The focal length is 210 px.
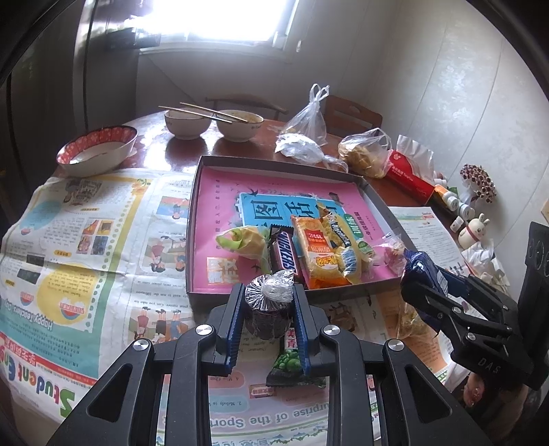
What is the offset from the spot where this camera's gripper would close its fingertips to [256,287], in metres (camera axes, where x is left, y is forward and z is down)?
(0.007, -0.022, -0.007)

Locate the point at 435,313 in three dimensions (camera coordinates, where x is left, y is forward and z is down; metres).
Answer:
(-0.122, 0.114, 0.058)

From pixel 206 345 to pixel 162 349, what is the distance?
0.75 inches

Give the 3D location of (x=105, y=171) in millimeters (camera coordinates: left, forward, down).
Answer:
(280, 269, -108)

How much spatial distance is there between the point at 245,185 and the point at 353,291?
213 millimetres

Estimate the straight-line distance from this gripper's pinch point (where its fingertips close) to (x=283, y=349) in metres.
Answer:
0.068

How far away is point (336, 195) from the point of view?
0.360m

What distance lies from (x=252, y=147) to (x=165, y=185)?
0.807 feet

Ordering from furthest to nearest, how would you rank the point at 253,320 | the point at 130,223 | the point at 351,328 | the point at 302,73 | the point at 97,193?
the point at 302,73 → the point at 97,193 → the point at 130,223 → the point at 351,328 → the point at 253,320

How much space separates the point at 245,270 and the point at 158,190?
0.184 metres

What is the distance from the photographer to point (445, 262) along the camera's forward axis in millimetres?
337

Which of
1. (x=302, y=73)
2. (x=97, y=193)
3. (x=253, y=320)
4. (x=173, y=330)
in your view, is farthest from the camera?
(x=302, y=73)

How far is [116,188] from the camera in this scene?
26.1 centimetres

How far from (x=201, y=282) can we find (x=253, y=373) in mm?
95

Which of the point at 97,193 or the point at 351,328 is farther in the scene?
the point at 97,193

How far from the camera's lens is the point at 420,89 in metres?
0.753

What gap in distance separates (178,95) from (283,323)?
136.6 centimetres

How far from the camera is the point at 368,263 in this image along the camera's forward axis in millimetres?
228

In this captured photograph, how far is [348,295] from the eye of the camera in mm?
215

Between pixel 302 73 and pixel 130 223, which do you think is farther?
pixel 302 73

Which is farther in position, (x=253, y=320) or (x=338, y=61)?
(x=338, y=61)

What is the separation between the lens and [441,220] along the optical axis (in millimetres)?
474

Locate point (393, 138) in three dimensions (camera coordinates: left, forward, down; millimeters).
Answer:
(-762, 1048, -599)

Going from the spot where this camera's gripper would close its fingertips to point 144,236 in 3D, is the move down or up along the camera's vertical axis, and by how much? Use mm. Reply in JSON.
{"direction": "up", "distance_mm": 33}

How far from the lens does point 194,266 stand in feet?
0.654

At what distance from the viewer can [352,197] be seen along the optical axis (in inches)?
14.41

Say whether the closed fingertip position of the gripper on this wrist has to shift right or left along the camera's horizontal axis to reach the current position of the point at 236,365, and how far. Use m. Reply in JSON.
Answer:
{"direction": "left", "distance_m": 0.028}
